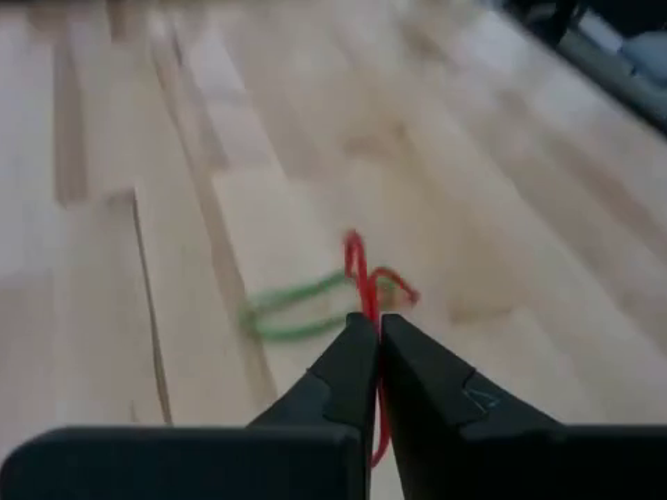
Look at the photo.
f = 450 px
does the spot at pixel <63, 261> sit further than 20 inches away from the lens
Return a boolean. false
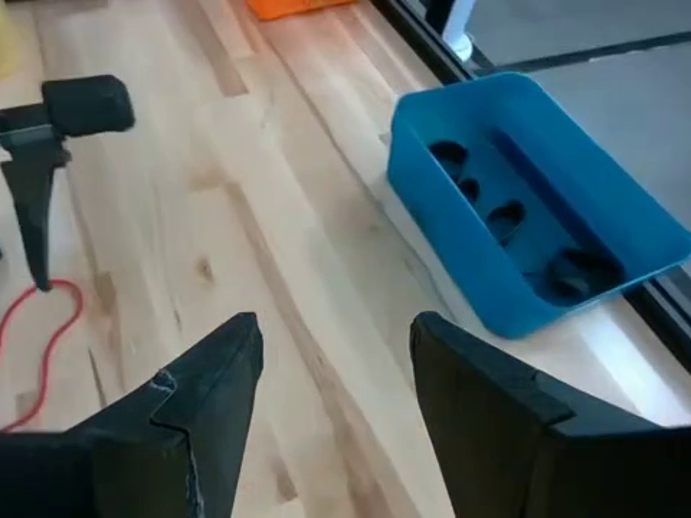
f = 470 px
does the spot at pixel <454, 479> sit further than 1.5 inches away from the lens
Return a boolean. true
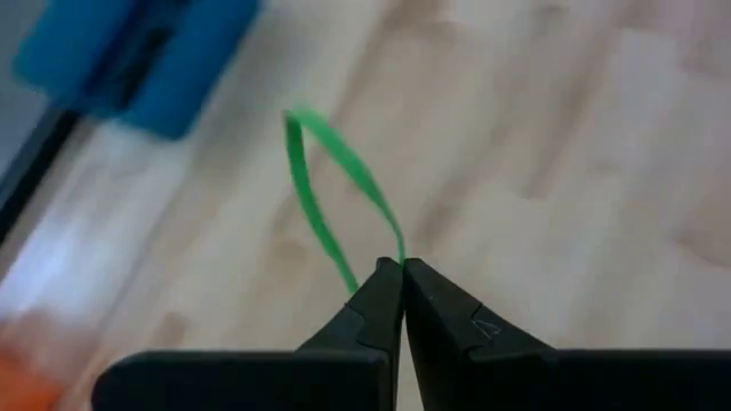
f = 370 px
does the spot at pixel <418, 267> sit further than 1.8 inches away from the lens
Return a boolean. true
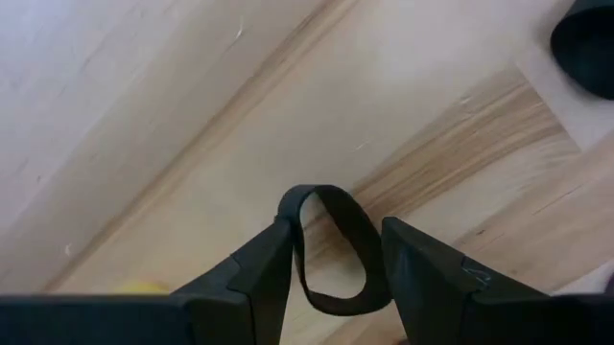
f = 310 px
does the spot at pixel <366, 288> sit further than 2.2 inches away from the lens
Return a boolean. true
